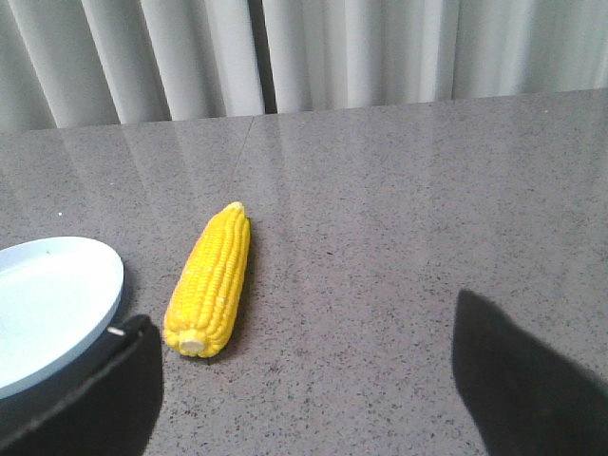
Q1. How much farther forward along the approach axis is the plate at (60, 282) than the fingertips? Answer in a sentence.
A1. Only counting the approach direction, the plate at (60, 282) is forward of the fingertip plane by 0.288 meters.

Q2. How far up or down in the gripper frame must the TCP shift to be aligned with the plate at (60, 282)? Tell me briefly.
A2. It's 0.139 meters down in the gripper's frame.

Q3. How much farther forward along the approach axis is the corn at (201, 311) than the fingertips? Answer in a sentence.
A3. Only counting the approach direction, the corn at (201, 311) is forward of the fingertip plane by 0.188 meters.

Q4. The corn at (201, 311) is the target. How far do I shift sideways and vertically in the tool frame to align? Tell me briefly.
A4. It's 0.075 meters left and 0.107 meters down.

